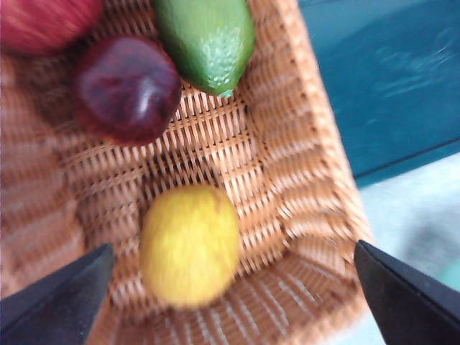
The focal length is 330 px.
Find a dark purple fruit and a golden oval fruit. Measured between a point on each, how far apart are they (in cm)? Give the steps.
Dark purple fruit: pixel (128, 88), depth ≈ 16.4 cm
Golden oval fruit: pixel (189, 244), depth ≈ 17.7 cm
Difference across the image ≈ 8.6 cm
Depth difference = 17.7 - 16.4 = 1.3 cm
Distance = √(difference across the image² + depth difference²) = √(8.6² + 1.3²) = 8.7 cm
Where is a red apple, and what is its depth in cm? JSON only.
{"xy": [43, 21], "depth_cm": 16.0}
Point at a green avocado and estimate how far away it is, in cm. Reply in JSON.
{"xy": [207, 39], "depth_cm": 18.2}
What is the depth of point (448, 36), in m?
0.291
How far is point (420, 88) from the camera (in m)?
0.282
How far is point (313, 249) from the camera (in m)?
0.225
